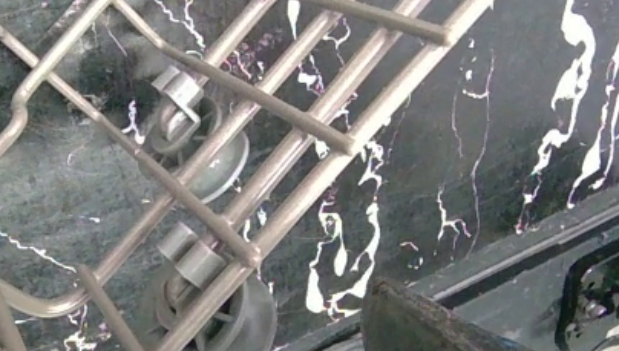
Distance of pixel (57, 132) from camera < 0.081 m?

no

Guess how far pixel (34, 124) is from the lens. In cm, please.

19.4 cm

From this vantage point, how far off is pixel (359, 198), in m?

0.295 m

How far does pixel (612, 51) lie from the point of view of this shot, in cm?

35.6 cm

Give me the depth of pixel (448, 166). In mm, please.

320 mm

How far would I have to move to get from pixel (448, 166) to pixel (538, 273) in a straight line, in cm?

13.0 cm

